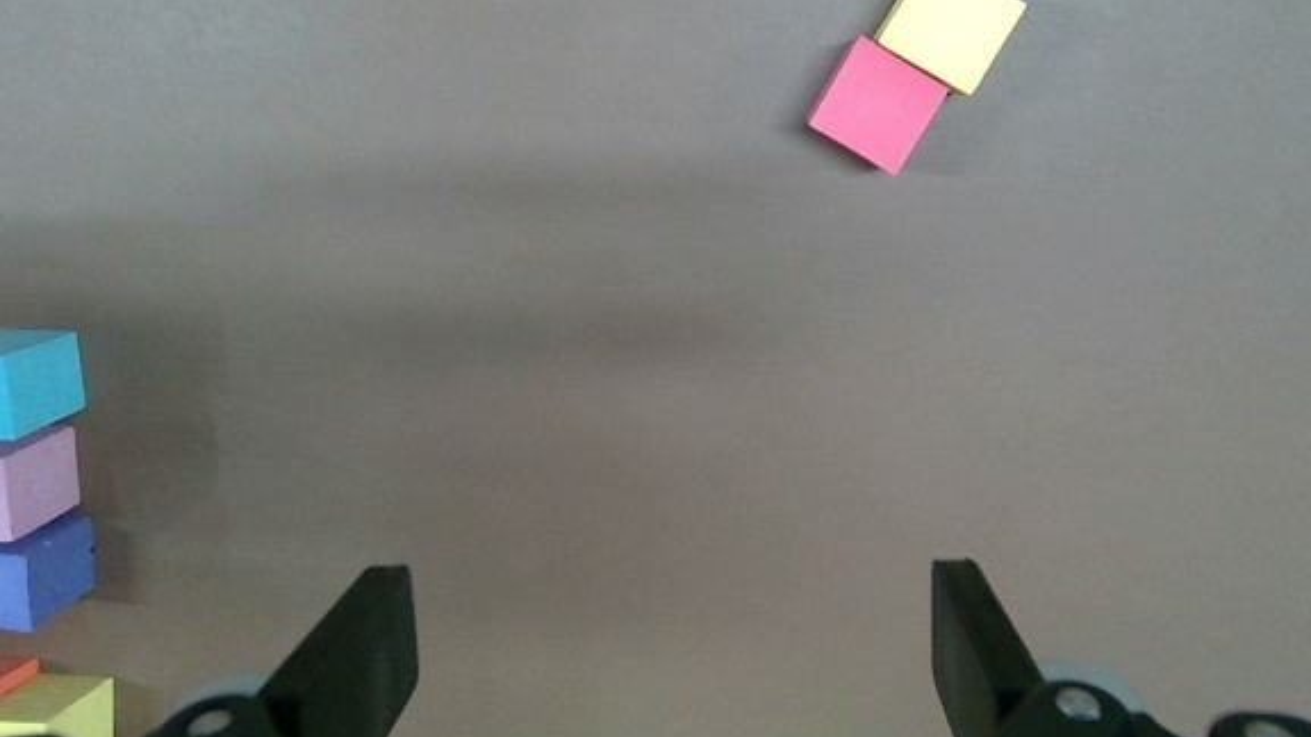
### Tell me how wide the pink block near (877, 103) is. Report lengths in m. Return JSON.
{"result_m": 0.062}

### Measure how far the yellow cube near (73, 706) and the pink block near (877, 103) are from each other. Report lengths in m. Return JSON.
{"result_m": 0.736}

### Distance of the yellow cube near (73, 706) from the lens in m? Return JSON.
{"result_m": 0.659}

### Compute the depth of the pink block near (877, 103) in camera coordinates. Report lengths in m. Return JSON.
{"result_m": 0.509}

